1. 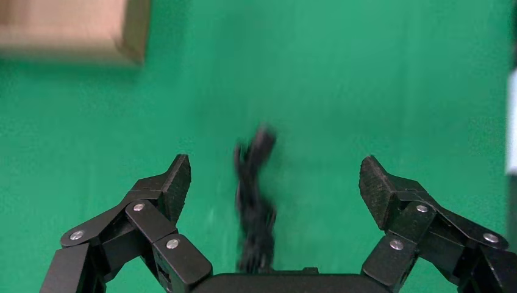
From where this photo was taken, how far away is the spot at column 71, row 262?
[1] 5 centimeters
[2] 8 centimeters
2
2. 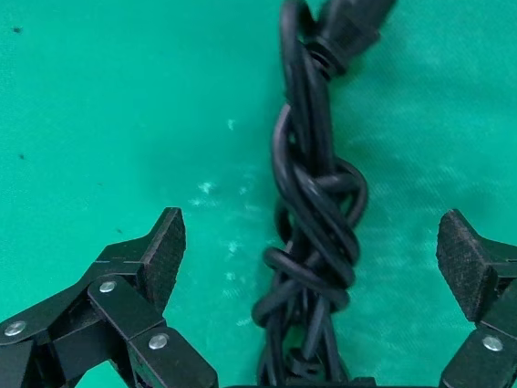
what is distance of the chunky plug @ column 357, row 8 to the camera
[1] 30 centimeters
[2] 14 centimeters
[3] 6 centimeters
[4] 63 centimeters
2
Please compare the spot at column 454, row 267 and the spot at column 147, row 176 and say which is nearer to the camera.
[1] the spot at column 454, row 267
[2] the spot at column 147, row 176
1
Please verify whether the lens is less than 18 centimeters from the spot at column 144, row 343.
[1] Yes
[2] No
1
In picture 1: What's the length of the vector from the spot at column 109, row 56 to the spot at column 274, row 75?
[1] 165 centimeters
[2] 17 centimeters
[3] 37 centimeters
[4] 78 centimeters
2
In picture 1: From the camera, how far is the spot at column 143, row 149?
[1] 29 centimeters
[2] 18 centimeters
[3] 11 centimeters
1
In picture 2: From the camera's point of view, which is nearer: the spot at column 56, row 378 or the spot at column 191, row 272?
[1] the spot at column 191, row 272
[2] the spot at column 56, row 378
2
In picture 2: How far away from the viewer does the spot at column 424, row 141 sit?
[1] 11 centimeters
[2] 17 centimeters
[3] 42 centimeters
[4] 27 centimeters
2
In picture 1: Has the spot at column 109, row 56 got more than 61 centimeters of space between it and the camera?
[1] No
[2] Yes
1
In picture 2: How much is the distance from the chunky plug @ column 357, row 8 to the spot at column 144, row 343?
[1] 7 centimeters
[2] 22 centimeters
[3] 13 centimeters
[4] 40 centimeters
3
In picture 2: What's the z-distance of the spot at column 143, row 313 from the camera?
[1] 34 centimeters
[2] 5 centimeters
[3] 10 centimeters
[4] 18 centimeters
3
